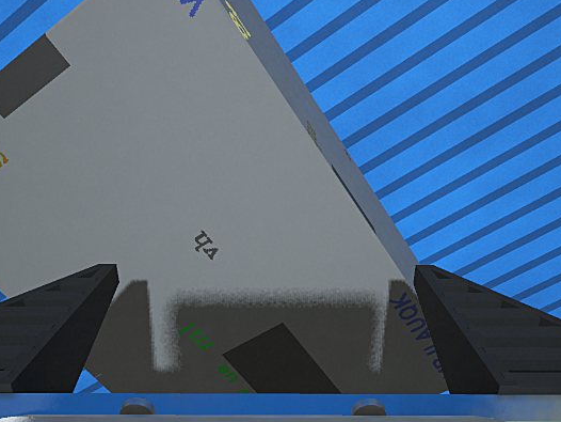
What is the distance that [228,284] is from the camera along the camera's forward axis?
0.15m

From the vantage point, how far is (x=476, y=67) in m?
0.20

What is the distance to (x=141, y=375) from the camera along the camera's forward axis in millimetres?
170

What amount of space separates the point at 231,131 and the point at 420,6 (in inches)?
4.36

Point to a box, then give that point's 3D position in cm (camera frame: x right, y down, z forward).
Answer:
(187, 197), at (-2.8, -0.4, 13.9)

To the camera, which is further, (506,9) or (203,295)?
(506,9)

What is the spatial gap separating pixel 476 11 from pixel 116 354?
0.19m

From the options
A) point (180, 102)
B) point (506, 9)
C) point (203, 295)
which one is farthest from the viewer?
point (506, 9)

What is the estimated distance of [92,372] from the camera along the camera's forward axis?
0.17 meters

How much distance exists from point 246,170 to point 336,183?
2.6cm

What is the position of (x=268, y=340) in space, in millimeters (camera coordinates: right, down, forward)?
(-4, 44, 161)

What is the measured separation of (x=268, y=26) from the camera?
19.3cm

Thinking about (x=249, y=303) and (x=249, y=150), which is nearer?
(x=249, y=150)

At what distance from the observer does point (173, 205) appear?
14.0cm

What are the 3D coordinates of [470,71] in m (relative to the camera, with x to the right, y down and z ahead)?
(0.082, -0.060, 0.199)

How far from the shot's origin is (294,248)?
0.14 meters

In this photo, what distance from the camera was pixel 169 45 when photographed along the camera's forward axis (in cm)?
12.0

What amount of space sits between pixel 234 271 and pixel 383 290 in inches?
1.91
